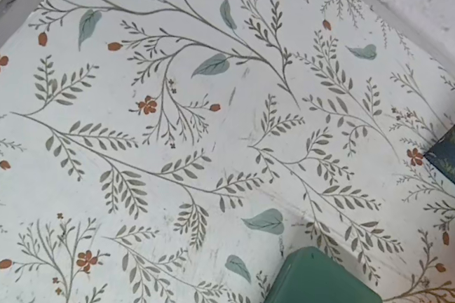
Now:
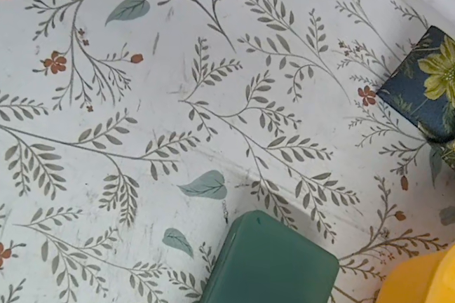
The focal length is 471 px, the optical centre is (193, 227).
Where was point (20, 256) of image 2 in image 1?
[104, 264]
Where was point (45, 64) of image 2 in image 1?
[139, 106]
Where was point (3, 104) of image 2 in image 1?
[102, 136]
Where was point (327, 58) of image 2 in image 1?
[380, 121]
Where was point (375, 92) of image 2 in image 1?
[422, 154]
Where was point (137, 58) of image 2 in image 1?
[215, 107]
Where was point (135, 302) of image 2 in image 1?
out of view
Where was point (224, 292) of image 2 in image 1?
out of view
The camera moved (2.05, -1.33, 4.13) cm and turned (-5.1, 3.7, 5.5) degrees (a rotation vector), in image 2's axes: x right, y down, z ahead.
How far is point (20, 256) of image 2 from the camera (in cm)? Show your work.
Match in image 1: (104, 264)
Lens distortion: small
Without the rotation = (104, 264) rotated by (5.1, -3.7, -5.5) degrees = (75, 232)
Shift in x = 75 - 20 = 55 px
Pixels from centre = 75 - 193 = -118 px
Depth = (focal length * move right - pixels from centre * move ahead) / shift = (471 * 2.05 - (-118) * 4.13) / 55 = (965.55 - (-487.34)) / 55 = 1452.89 / 55 = 26.4 cm
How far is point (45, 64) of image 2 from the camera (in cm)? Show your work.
Match in image 1: (139, 106)
Lens distortion: small, but non-square pixels can throw off triangulation
Estimated depth ~ 28.4 cm
